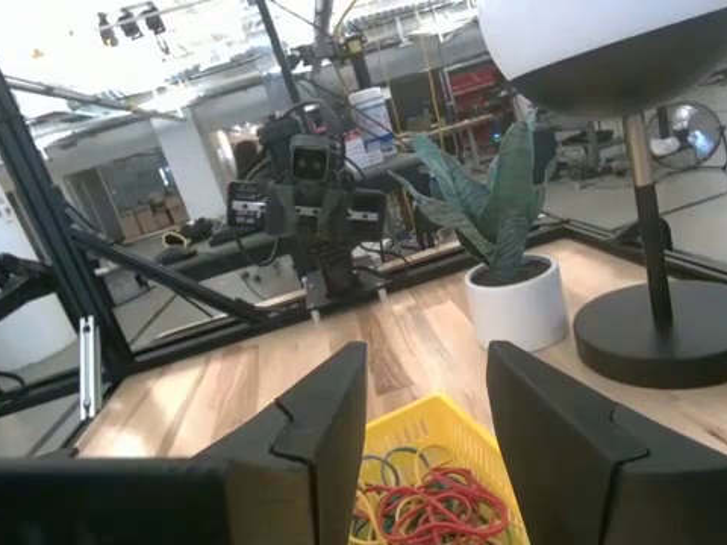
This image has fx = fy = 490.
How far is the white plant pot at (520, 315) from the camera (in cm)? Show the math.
Actual span ≈ 9.1 cm
Edge pixels: (471, 313), (563, 297)
Apparent span = √((563 − 471)² + (313 − 297)²) = 93 px
Distance from the camera = focal length × actual span / apparent span = 490 × 9.1 / 93 = 47.9 cm
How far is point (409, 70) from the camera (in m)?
3.998
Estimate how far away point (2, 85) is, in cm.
64.7
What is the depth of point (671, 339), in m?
0.394
